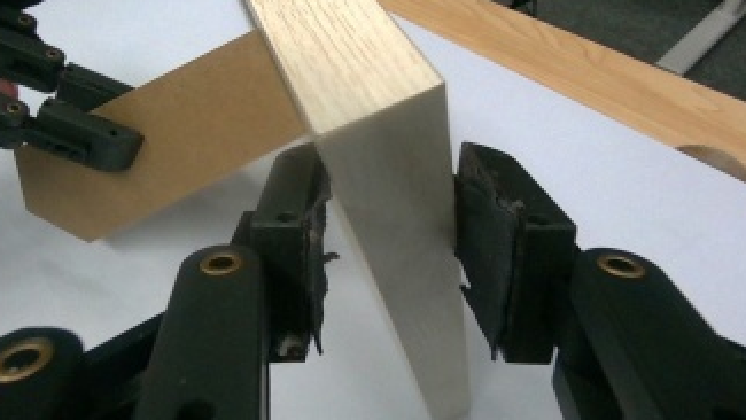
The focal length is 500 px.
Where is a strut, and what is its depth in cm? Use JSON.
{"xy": [189, 138], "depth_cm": 22.0}
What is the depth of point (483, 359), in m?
0.234
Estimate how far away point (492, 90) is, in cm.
36.0
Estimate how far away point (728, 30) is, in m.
1.335
